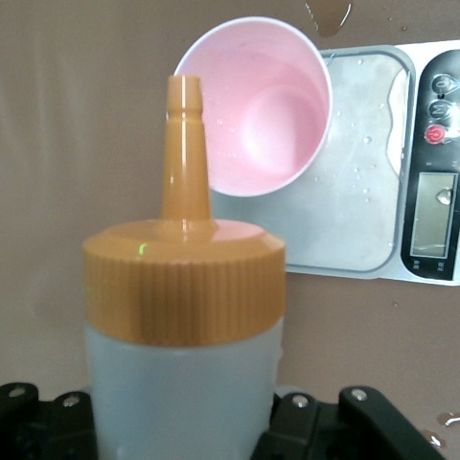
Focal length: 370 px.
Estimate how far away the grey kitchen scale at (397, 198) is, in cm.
22.5
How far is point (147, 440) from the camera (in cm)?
8.1
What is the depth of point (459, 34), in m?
0.229
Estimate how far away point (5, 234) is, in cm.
39.1
